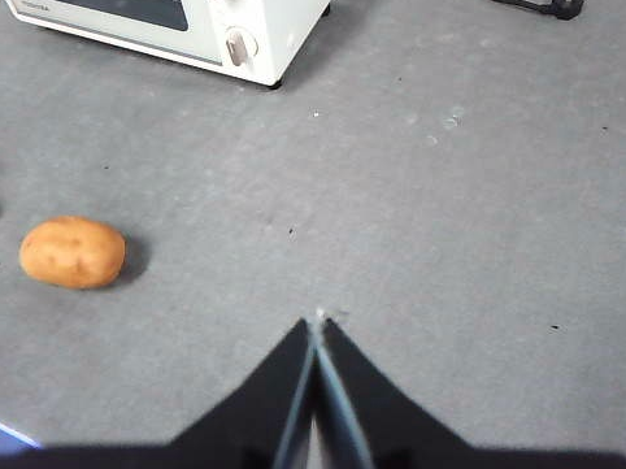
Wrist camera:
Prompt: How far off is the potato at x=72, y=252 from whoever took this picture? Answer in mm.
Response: Close to 500 millimetres.

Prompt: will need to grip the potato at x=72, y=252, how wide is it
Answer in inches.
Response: The potato at x=72, y=252: about 2.4 inches.

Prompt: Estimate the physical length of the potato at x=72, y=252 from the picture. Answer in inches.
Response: About 3.5 inches, I think.

